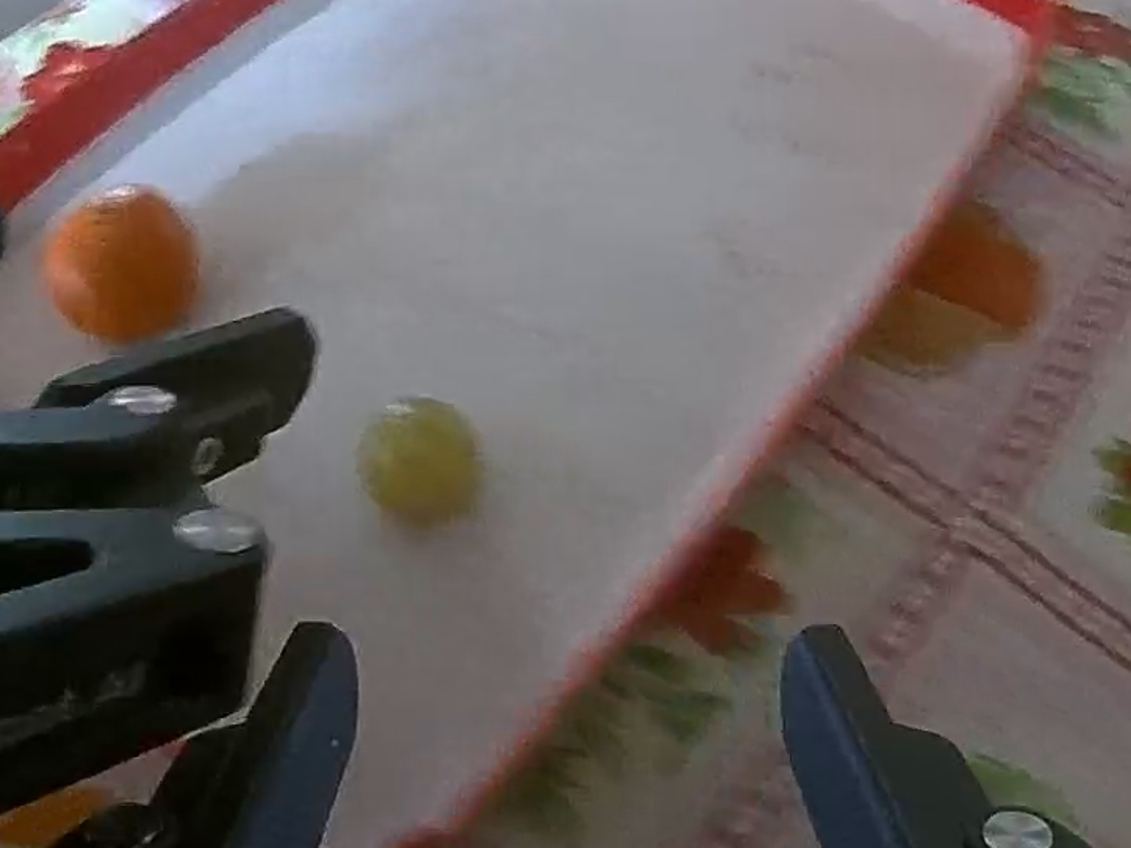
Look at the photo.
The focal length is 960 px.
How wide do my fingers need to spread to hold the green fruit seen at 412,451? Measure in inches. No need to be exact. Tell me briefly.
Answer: Close to 1 inch.
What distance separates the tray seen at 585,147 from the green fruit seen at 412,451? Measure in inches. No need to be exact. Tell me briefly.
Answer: Looks like 4 inches.
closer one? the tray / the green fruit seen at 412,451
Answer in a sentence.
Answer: That would be the green fruit.
